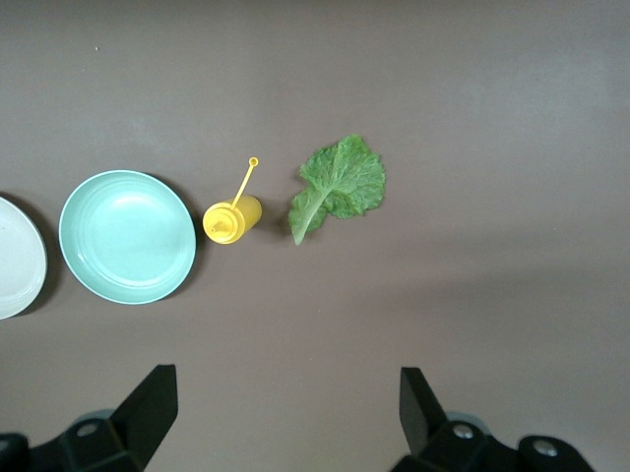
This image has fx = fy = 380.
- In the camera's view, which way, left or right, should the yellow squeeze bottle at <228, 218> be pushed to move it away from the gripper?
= left
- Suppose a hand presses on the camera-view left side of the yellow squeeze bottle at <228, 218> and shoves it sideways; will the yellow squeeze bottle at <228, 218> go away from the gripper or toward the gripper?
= toward the gripper
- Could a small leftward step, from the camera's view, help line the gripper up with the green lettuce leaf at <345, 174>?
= no
